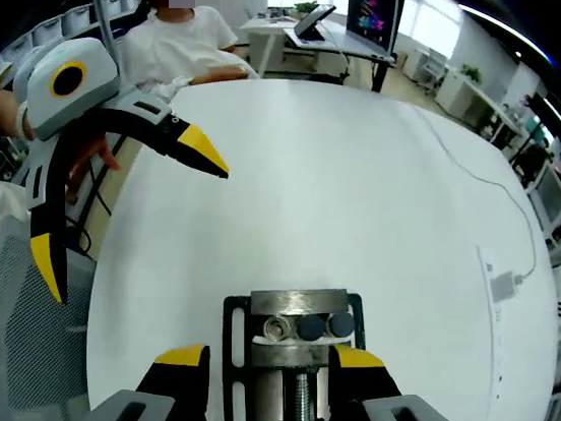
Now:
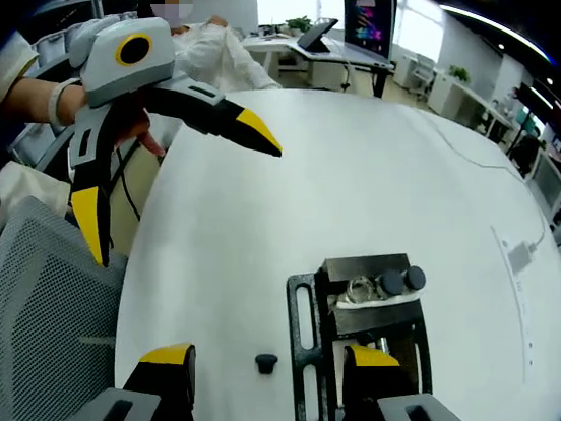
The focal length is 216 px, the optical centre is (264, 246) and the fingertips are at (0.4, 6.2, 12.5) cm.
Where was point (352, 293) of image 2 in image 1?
[268, 330]
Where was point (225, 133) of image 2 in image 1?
[171, 153]
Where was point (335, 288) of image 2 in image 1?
[258, 319]
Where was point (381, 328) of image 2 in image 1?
[299, 366]
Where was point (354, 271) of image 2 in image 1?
[276, 306]
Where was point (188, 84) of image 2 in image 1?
[134, 100]
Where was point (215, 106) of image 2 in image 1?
[158, 125]
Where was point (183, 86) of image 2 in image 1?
[129, 103]
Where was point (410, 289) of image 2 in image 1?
[333, 334]
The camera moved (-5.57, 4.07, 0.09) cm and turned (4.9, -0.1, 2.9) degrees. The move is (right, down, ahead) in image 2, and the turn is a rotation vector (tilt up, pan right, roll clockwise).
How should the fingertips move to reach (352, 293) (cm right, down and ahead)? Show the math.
In image 1: (268, 330)
Lens distortion: small
Corrected for the turn = (268, 330) rotated by (-4.9, 0.1, -2.9) degrees = (273, 352)
Parallax in x = 273 - 352 = -79 px
Pixels from centre = 273 - 264 = 9 px
Depth = (focal length * move right - pixels from centre * move ahead) / parallax = (216 * (-5.57) - 9 * 0.09) / (-79) = (-1203.12 - 0.81) / (-79) = -1203.93 / (-79) = 15.2 cm
Right of the camera ~ 6.6 cm
Down from the camera ~ 3.5 cm
From the fingertips = (right, down, depth) - fingertips = (6.6, 3.5, 15.2) - (0.4, 6.2, 12.5) = (6.2, -2.7, 2.7) cm
Would closing now pinch that exact spot? no
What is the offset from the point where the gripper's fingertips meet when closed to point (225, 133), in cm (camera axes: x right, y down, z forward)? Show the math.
In image 1: (171, 153)
Lens distortion: too large to triangulate
Depth by eye ~ 16.1 cm
Right of the camera ~ -3.3 cm
Down from the camera ~ -9.5 cm
From the fingertips = (right, down, depth) - fingertips = (-3.3, -9.5, 16.1) - (0.4, 6.2, 12.5) = (-3.7, -15.7, 3.6) cm
Would closing now pinch that exact spot? no
